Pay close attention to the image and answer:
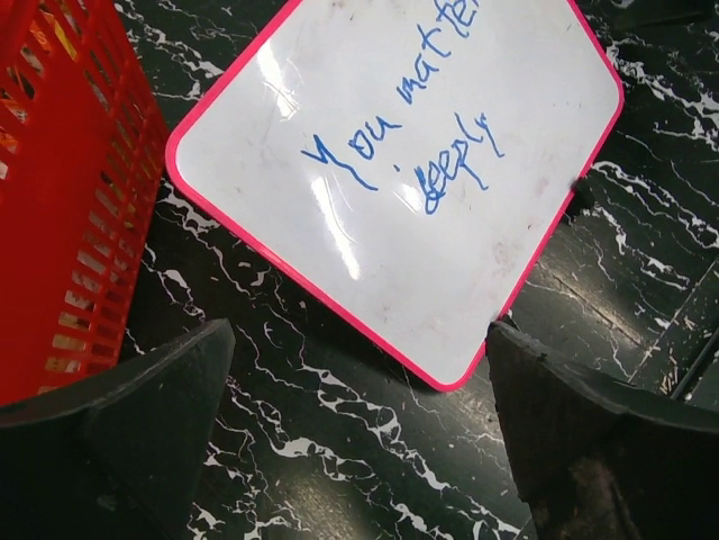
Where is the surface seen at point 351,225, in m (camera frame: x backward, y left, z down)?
(-0.295, 0.007, -0.033)

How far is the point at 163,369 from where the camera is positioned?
97 millimetres

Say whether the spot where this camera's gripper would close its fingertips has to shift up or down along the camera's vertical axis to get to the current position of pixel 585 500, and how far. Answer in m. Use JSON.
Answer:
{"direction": "down", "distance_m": 0.024}

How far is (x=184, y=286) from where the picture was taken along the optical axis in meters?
0.403

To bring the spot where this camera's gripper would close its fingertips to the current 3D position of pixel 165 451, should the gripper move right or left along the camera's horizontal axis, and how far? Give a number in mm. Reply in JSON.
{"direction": "left", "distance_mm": 43}

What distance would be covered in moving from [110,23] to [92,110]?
7.0 cm

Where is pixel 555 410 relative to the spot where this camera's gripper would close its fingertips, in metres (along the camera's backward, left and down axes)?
(0.054, -0.044, 0.010)

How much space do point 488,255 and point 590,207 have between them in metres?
0.128

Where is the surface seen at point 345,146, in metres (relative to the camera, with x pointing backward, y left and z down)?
(-0.289, 0.010, -0.084)

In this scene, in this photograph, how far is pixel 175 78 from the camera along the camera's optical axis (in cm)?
47.4

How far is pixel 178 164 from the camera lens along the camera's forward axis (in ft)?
0.802

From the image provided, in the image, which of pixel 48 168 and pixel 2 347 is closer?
pixel 2 347

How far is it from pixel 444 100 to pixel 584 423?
286 mm

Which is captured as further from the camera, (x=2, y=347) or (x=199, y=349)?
(x=2, y=347)

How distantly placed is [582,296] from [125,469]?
40.5 cm

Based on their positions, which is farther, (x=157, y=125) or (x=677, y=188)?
(x=677, y=188)

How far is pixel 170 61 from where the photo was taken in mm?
481

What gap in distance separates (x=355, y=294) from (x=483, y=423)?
16.9cm

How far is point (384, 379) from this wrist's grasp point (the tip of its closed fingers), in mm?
242

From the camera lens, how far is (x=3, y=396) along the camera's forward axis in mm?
238

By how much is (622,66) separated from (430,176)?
1.065 feet

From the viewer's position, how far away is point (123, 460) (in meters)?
0.082

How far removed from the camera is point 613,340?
389 mm

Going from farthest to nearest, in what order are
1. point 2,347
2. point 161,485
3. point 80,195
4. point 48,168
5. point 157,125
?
1. point 157,125
2. point 80,195
3. point 48,168
4. point 2,347
5. point 161,485

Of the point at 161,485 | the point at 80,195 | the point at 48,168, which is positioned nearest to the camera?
the point at 161,485

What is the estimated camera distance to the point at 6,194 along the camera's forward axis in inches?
8.92

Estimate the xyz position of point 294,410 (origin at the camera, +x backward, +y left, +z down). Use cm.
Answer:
(-37.1, 5.6, 11.5)
